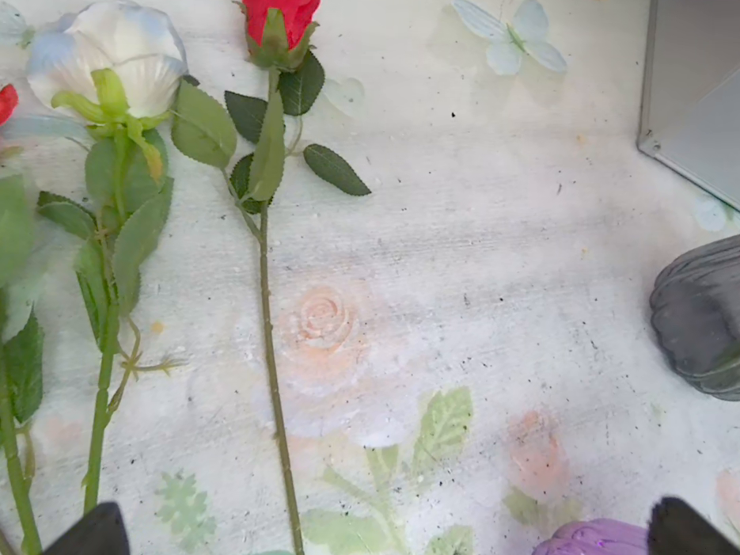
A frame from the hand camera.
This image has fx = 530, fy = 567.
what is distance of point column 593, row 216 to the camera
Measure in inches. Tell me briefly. 16.5 in or so.
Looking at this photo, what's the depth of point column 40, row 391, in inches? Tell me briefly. 9.9 in or so.
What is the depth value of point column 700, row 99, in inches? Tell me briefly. Close to 15.9 in.
